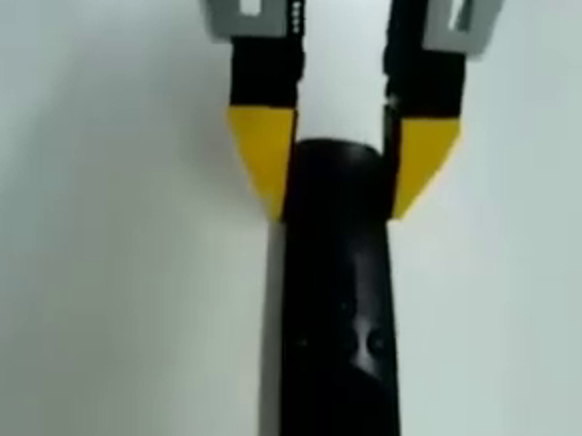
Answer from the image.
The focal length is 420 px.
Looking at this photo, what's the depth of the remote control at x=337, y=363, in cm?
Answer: 11.9 cm
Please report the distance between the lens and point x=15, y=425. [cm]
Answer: 11.2 cm
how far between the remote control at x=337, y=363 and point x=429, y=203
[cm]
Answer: 9.6 cm
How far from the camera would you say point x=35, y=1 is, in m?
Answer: 0.236 m
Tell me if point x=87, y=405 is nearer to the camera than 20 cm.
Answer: yep
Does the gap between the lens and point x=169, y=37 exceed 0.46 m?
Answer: nope
